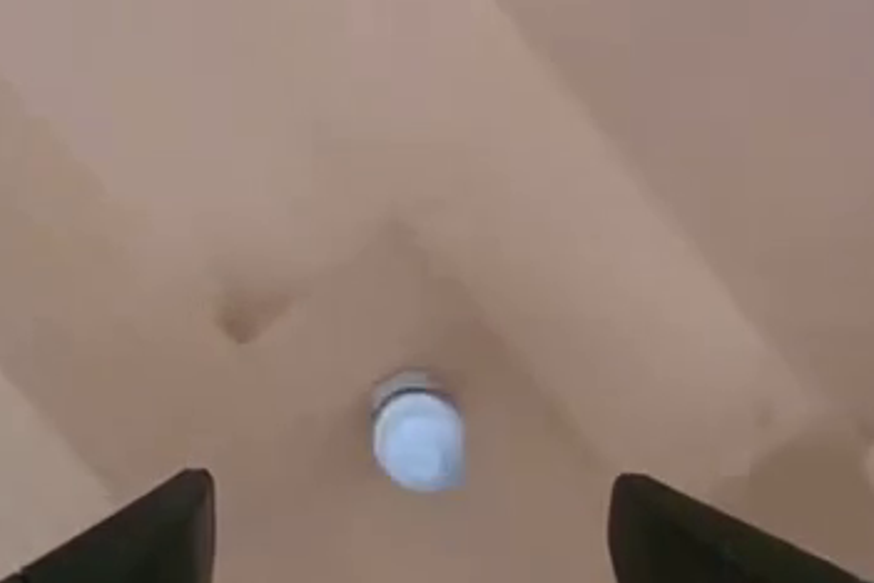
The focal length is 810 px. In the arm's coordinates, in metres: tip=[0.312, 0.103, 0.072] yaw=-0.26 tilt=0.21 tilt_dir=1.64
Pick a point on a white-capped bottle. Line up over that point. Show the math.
White-capped bottle: pixel (417, 439)
Where the gripper would land: (426, 430)
Offset right in the picture: about -0.001 m
Offset up in the picture: about -0.002 m
Picture right, in the arm's axes = (cos(yaw), sin(yaw)) = (cos(-0.26), sin(-0.26)) = (0.966, -0.257)
Picture up, in the arm's axes = (-sin(yaw), cos(yaw)) = (0.257, 0.966)
Move = offset right * picture right + offset up * picture up = -0.001 * (0.966, -0.257) + (-0.002) * (0.257, 0.966) = (-0.001, -0.002) m
Target = tip + move = (0.312, 0.103) + (-0.001, -0.002) = (0.311, 0.101) m
Distance to move = sqrt((-0.001)^2 + (-0.002)^2) = 0.002 m
Lined up before moving (within 0.02 m)? 0.002 < 0.02, so yes
